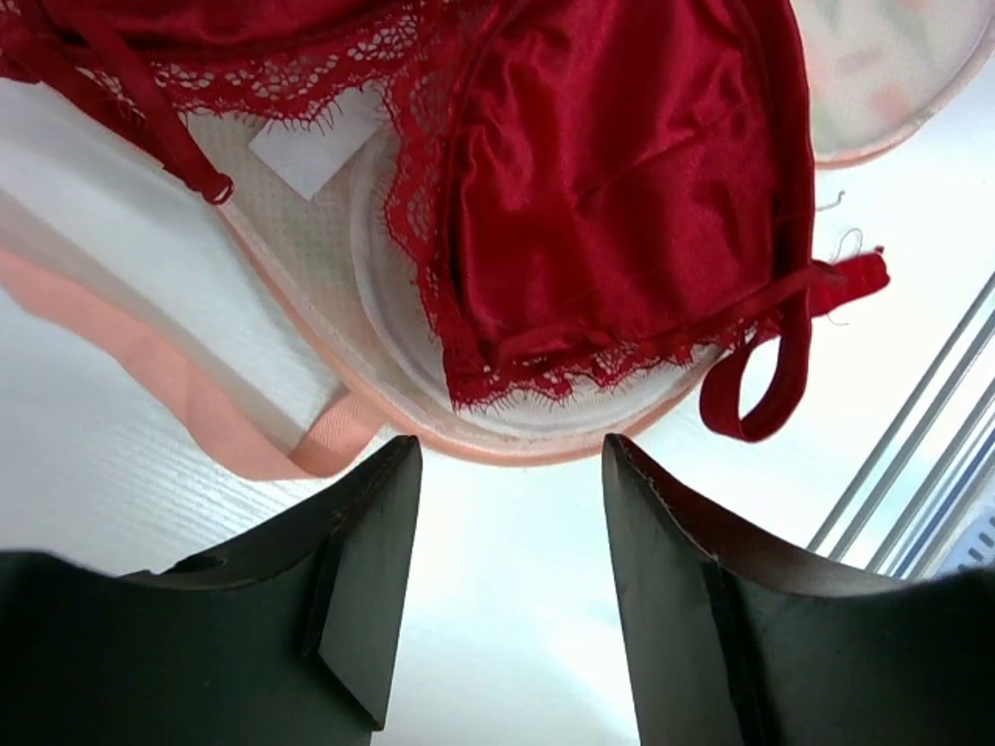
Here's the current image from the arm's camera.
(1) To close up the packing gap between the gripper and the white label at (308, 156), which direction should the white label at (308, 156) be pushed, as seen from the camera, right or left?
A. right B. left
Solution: A
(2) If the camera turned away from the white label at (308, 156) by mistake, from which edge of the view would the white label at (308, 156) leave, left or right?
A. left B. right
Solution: A
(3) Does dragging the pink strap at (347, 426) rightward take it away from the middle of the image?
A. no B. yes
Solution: A
